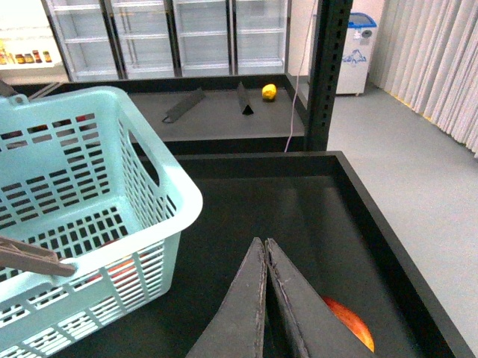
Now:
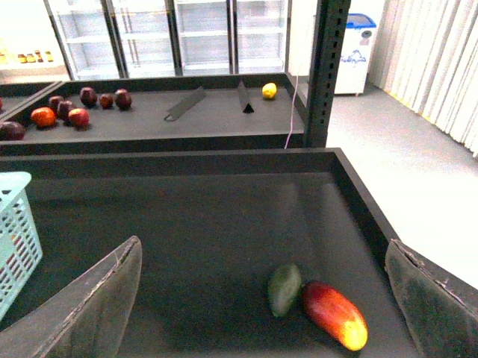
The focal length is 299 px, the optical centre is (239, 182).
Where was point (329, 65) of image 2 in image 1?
[331, 67]
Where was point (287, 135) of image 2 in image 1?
[287, 138]
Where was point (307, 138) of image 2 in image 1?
[307, 141]
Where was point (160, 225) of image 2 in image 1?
hidden
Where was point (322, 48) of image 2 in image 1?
[323, 50]
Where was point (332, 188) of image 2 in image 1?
[334, 192]
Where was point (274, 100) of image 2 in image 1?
[274, 101]
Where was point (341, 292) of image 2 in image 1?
[344, 301]
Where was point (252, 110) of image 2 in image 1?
[251, 112]
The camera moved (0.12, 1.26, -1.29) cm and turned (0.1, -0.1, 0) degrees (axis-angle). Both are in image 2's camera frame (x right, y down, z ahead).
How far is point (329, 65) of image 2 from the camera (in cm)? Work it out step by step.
Match in image 1: (331, 67)
Lens distortion: small
Corrected for the turn = (331, 67) rotated by (-0.1, 0.1, 0) degrees = (332, 68)
Disparity in x = 332 - 329 = 3 px, too small to triangulate
Estimated depth ≈ 74.9 cm
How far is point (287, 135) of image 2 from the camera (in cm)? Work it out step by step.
Match in image 1: (287, 138)
Lens distortion: small
Corrected for the turn = (287, 138) rotated by (-0.1, 0.1, 0) degrees = (288, 139)
Disparity in y = 139 - 135 = 4 px, too small to triangulate
Estimated depth ≈ 95.1 cm
